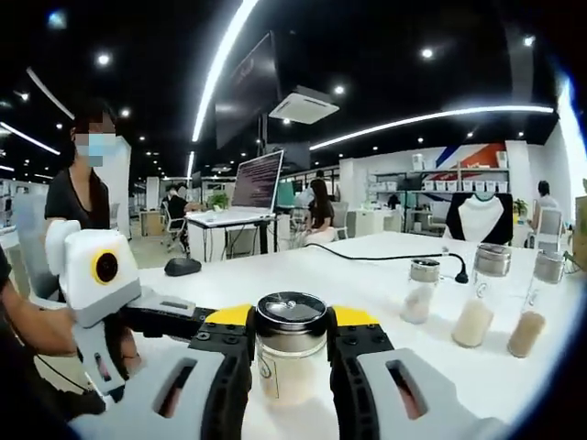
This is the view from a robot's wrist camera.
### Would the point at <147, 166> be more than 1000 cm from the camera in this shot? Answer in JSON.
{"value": false}

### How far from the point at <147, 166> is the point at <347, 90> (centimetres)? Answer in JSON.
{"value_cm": 628.4}

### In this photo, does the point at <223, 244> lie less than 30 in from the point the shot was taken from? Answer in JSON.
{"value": false}

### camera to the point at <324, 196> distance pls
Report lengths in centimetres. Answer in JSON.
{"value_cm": 224.9}

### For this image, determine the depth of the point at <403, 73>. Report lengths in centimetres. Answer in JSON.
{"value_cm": 193.4}

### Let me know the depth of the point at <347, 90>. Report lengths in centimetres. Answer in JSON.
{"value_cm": 270.0}

